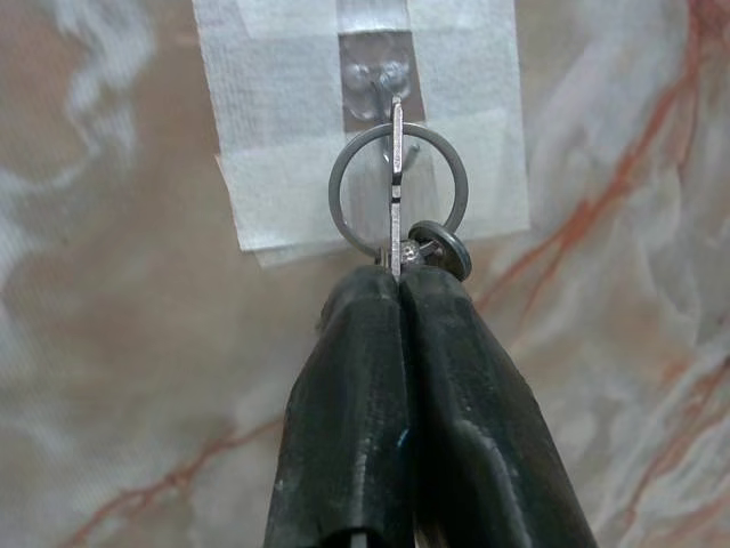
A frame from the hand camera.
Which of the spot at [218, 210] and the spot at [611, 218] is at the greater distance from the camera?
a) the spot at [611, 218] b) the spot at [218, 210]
a
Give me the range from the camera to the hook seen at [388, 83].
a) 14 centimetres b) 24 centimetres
a
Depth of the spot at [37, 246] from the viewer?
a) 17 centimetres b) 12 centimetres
b
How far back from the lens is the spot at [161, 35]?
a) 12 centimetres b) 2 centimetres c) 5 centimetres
a
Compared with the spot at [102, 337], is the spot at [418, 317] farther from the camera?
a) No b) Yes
a
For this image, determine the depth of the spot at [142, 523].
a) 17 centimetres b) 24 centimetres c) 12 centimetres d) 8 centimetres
a
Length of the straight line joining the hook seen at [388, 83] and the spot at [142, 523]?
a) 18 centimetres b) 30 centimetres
a
